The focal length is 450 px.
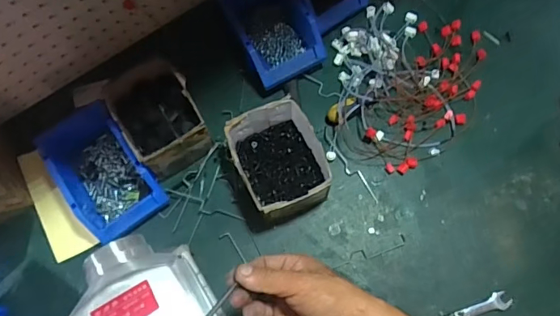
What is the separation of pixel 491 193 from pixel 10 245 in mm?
738

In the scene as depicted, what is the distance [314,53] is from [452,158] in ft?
0.892

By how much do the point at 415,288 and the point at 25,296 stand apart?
0.573 meters

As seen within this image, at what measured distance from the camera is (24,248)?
27.15 inches

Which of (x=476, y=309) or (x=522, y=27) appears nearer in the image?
(x=476, y=309)

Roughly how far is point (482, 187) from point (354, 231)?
209 mm

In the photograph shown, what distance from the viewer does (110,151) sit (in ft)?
2.369

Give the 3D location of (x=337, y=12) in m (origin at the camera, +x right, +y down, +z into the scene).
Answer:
(0.096, -0.244, 0.761)

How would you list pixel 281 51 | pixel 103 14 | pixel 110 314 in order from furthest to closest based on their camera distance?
pixel 281 51
pixel 103 14
pixel 110 314

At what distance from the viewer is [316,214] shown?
690mm

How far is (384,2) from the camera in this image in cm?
78.9

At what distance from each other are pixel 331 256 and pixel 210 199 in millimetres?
204

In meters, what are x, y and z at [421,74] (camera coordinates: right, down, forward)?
(0.230, -0.135, 0.738)

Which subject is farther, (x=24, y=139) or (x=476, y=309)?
(x=24, y=139)

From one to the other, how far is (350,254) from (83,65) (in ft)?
1.724

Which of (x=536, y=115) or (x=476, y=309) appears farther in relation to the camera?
(x=536, y=115)

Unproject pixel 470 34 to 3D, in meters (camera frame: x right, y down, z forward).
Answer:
(0.323, -0.209, 0.767)

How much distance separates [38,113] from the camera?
0.754m

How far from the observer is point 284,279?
0.418m

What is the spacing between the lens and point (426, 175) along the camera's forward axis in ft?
2.291

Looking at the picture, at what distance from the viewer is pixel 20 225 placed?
0.692 meters

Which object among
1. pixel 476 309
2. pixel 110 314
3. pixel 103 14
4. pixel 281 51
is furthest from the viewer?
pixel 281 51

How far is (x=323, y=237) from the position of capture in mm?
678
